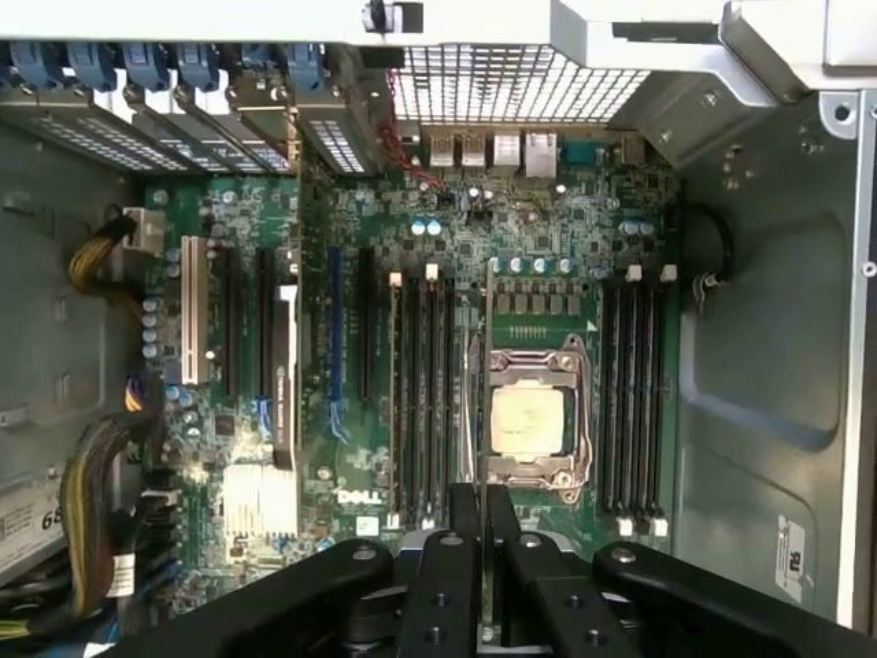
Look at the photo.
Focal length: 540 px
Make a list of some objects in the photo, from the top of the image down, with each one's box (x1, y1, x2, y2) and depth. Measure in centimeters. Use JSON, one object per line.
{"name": "blue plastic latch", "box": [10, 41, 66, 89], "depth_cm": 19.8}
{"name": "blue plastic latch", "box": [67, 42, 118, 92], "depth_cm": 19.7}
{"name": "blue plastic latch", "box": [122, 42, 170, 92], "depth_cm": 19.6}
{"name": "blue plastic latch", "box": [177, 44, 219, 92], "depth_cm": 19.7}
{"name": "blue plastic latch", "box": [284, 44, 325, 93], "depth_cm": 19.6}
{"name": "blue plastic latch", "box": [241, 44, 273, 70], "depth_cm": 20.3}
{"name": "green motherboard", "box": [144, 137, 678, 613], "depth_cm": 30.8}
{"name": "black yellow cable bundle", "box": [69, 204, 143, 315], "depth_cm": 25.6}
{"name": "white expansion slot", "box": [181, 236, 210, 384], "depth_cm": 30.9}
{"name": "black RAM slot", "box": [358, 247, 377, 402], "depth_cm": 31.7}
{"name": "black RAM slot", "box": [256, 248, 275, 398], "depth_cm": 31.4}
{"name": "black RAM slot", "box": [219, 248, 243, 399], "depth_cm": 31.6}
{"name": "black RAM slot", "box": [438, 278, 456, 510], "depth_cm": 31.8}
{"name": "black RAM slot", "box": [403, 278, 425, 522], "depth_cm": 32.2}
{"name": "black RAM slot", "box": [423, 281, 441, 513], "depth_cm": 32.0}
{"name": "black RAM slot", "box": [597, 284, 618, 514], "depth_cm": 32.3}
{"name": "black RAM slot", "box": [613, 284, 632, 514], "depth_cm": 31.8}
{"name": "black RAM slot", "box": [645, 284, 665, 515], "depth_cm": 31.7}
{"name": "black RAM slot", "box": [389, 285, 408, 515], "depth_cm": 31.9}
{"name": "black yellow cable bundle", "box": [0, 410, 158, 640], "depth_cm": 24.6}

